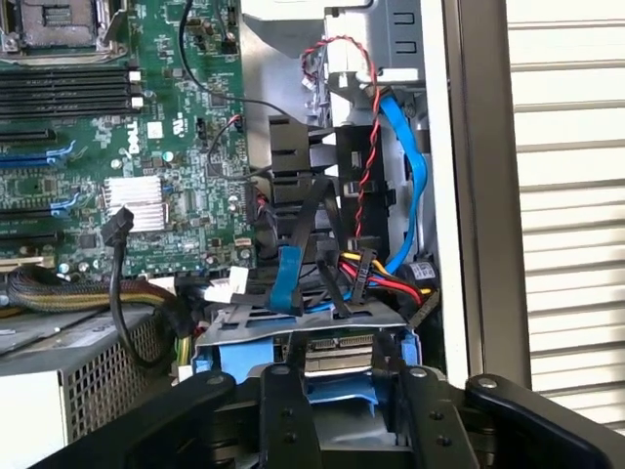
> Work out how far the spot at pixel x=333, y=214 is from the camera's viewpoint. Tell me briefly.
Close to 0.221 metres.
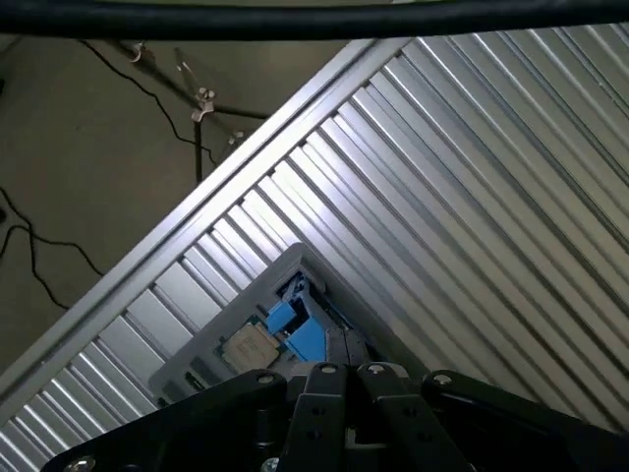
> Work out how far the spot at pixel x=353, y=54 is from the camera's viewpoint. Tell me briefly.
Close to 0.356 metres.
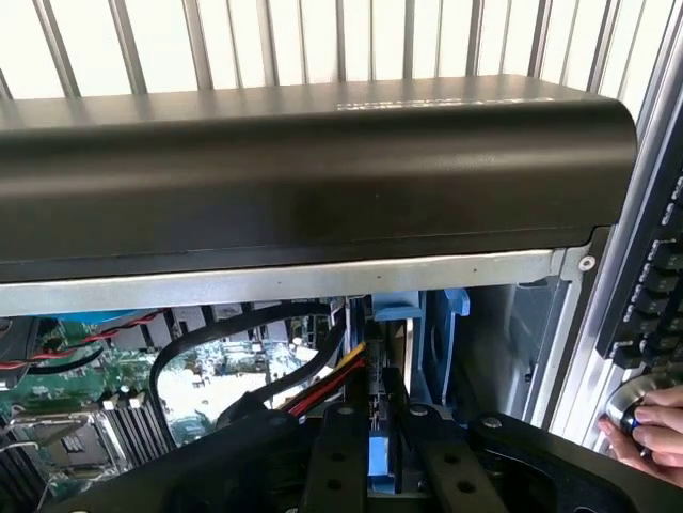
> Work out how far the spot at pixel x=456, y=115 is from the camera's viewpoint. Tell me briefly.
Close to 0.109 metres.
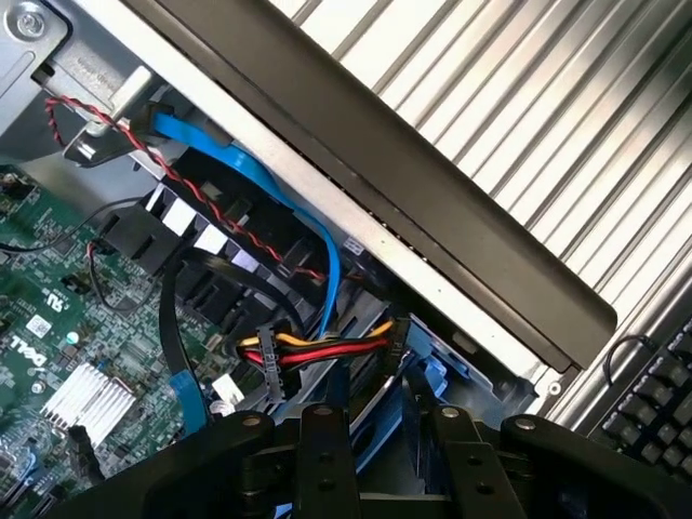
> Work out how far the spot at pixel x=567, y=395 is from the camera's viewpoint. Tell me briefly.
Close to 0.359 metres.
